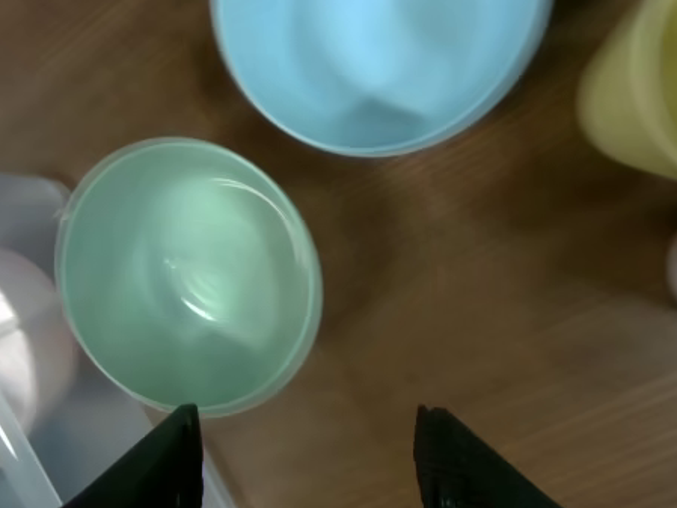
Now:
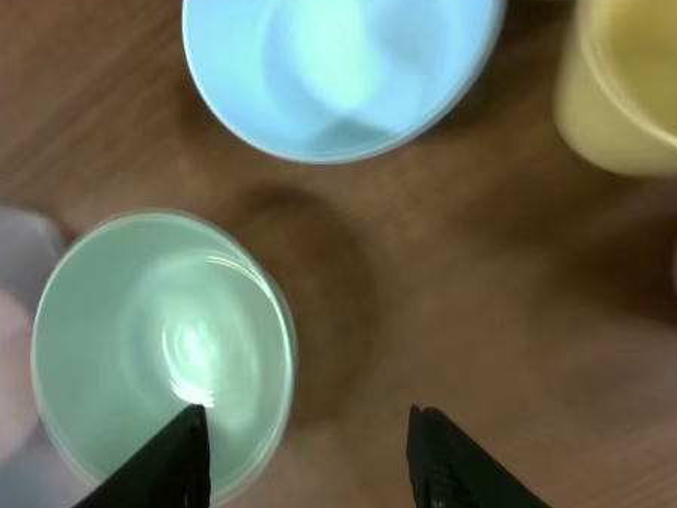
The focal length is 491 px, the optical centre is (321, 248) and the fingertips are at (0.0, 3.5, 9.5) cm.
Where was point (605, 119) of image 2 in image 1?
[628, 122]
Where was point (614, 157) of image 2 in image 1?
[630, 154]
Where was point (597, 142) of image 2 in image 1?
[616, 139]
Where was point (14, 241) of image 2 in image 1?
[26, 207]
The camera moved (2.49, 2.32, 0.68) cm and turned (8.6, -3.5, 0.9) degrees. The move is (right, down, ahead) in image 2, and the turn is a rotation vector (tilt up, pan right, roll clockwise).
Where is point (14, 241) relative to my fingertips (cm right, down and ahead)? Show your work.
Match in image 1: (26, 207)
Lens distortion: small
Without the rotation = (26, 207) rotated by (-8.6, 3.5, -0.9) degrees = (66, 285)
Disparity in x = 66 - 14 = 52 px
Pixels from centre = 66 - 321 = -255 px
Depth = (focal length * move right - pixels from centre * move ahead) / disparity = (491 * 2.49 - (-255) * 0.68) / 52 = (1222.59 - (-173.4)) / 52 = 1395.99 / 52 = 26.8 cm
Right of the camera ~ -17.0 cm
Down from the camera ~ -0.4 cm
From the fingertips = (right, down, depth) - fingertips = (-17.0, -0.4, 26.8) - (0.0, 3.5, 9.5) = (-17.0, -3.9, 17.3) cm
Between the fingers? no
